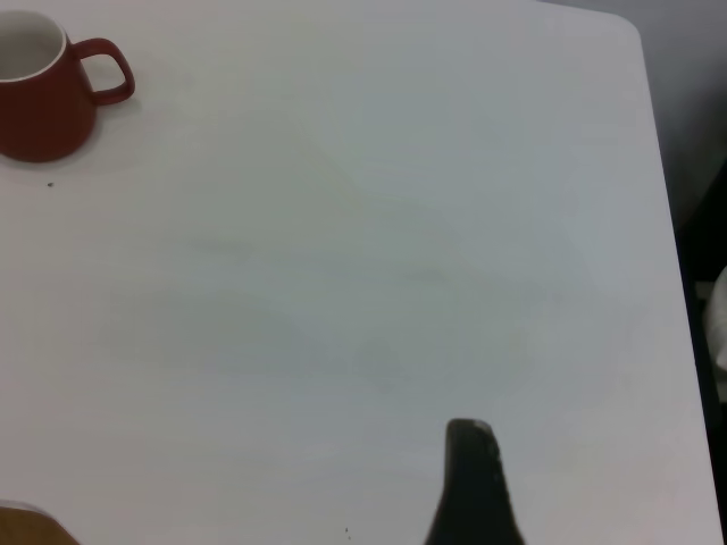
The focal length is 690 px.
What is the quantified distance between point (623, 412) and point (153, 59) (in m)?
0.48

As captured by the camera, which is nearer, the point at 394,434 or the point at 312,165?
the point at 394,434

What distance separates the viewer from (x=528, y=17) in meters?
0.69

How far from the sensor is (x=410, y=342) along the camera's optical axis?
501 millimetres

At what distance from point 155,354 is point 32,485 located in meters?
0.11

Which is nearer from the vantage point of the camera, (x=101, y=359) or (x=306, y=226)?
(x=101, y=359)

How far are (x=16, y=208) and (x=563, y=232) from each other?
42.6 centimetres

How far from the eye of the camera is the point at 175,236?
1.726 feet

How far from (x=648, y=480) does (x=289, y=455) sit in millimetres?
240

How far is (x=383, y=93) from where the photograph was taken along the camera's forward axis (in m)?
0.62

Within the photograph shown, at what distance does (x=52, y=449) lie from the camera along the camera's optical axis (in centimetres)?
44.1

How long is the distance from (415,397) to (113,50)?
346 mm

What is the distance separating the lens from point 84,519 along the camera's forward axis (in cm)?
42.2

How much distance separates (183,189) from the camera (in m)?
0.55

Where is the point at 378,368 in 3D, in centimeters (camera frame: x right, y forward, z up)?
(1.5, 48.9, -6.4)

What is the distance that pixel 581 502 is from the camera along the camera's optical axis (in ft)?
1.50

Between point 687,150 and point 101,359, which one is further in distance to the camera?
point 687,150

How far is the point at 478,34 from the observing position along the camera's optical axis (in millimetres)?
669

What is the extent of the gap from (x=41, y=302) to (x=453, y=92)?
387 millimetres

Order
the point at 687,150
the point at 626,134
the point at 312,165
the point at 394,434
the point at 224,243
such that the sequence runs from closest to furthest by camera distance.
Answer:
the point at 394,434 < the point at 224,243 < the point at 312,165 < the point at 626,134 < the point at 687,150

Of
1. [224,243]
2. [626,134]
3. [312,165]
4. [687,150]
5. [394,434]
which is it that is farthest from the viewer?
[687,150]

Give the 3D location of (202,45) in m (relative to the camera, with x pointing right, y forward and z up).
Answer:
(-0.139, 0.628, 0.210)

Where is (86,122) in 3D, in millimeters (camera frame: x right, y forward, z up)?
(-211, 545, 122)
